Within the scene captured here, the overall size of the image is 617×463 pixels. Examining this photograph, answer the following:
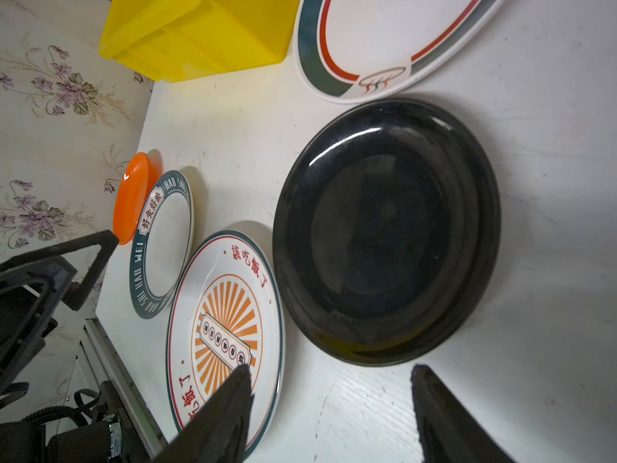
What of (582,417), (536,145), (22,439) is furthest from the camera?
(22,439)

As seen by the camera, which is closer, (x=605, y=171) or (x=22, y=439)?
(x=605, y=171)

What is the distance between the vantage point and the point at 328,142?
187 mm

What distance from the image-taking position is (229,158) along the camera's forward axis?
12.22 inches

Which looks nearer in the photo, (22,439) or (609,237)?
(609,237)

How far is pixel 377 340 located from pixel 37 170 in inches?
26.07

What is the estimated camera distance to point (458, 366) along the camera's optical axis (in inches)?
4.98

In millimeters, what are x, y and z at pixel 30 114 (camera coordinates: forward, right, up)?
(499, -482, 192)

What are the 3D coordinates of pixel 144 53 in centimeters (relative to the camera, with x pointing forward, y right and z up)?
(36.3, -21.5, 22.1)

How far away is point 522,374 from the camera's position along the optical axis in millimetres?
109

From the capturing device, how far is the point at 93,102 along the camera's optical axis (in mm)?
551

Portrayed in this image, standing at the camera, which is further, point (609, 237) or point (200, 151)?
point (200, 151)

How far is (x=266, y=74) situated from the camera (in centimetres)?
28.8

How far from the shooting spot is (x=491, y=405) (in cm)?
11.5

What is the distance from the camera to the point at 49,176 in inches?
20.65

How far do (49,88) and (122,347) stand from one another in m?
0.45

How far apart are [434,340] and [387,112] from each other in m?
0.12

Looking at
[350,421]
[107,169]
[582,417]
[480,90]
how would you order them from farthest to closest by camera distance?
[107,169]
[350,421]
[480,90]
[582,417]

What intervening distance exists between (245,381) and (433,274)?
10.2 cm

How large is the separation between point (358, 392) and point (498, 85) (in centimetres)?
18.4

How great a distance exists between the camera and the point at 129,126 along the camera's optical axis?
595 mm

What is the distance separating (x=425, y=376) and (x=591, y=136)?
12.3cm

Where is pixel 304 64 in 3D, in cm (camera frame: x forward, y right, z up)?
(22.0, -0.2, 13.2)
